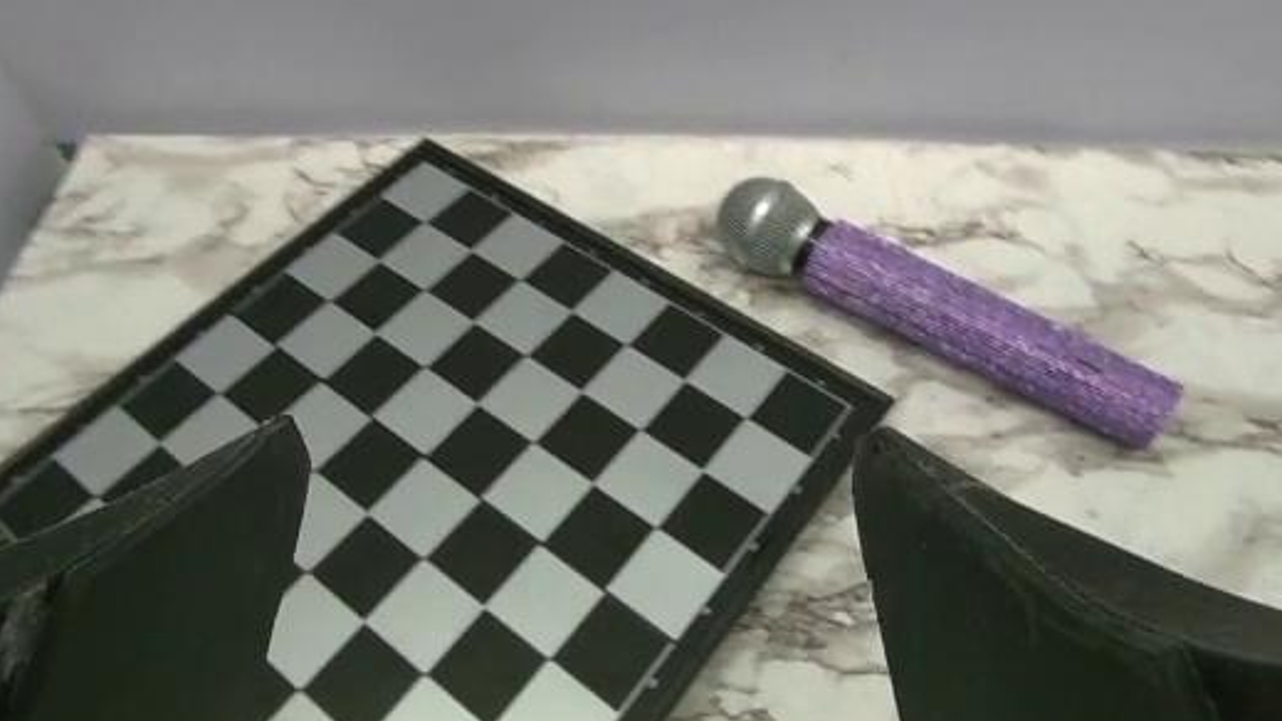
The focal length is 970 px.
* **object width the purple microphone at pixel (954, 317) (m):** 0.040
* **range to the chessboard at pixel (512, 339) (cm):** 49.1
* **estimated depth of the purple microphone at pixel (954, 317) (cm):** 47.3
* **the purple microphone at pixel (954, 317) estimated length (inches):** 9.4
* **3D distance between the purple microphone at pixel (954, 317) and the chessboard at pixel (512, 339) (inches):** 8.6
